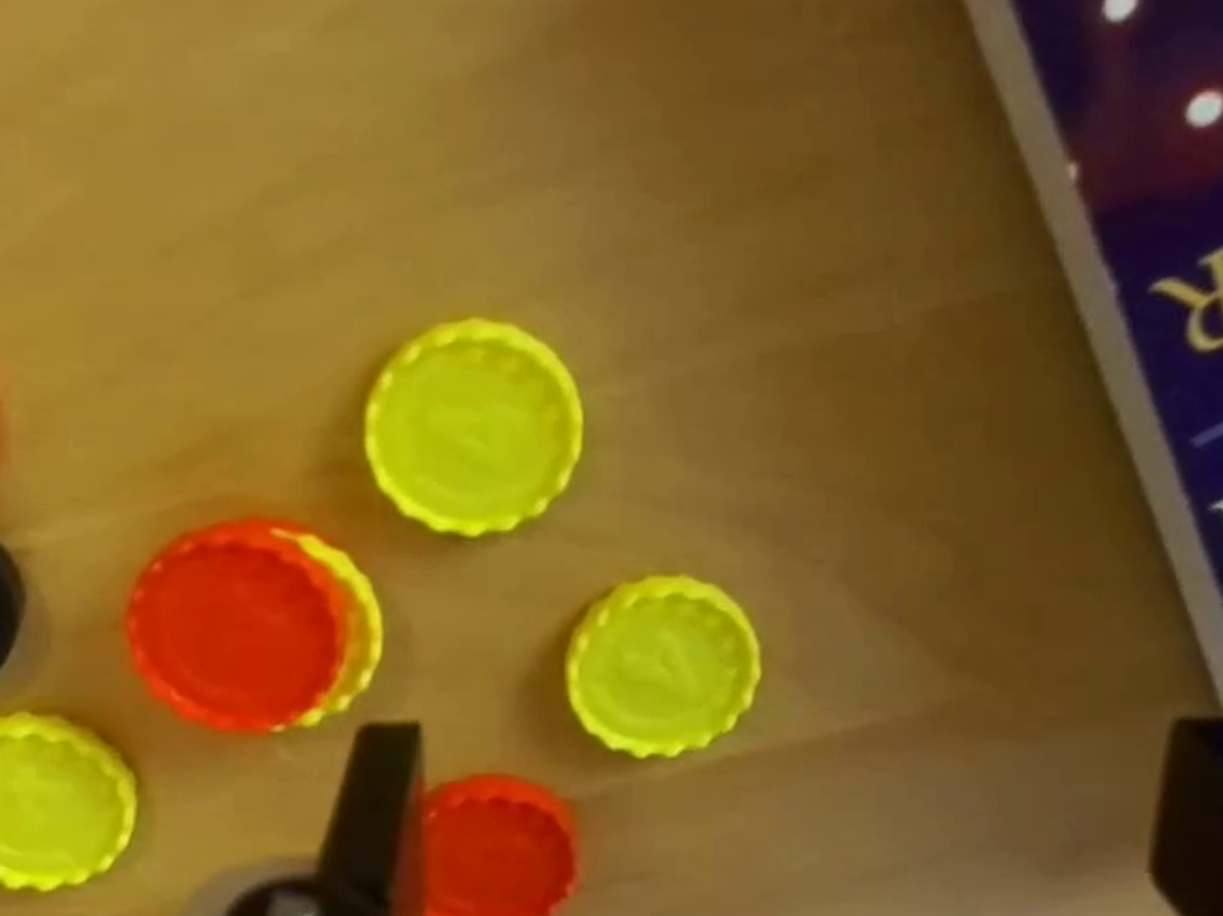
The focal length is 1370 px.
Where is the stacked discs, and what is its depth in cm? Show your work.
Location: (233, 626)
Opposite edges: (126, 626), (381, 626)
Size in the image = 381 - 126 = 255 px
Real size ~ 3.7 cm
Distance = focal length * real size / size in the image = 1370 * 3.7 / 255 = 19.9 cm
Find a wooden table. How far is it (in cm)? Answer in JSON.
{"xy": [834, 250], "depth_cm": 19.7}
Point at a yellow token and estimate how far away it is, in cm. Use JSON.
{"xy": [358, 635], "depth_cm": 20.8}
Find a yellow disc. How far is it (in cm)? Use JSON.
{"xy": [472, 426], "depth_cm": 20.0}
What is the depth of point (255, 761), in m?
0.228
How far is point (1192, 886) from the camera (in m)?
0.153
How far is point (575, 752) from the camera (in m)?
0.235
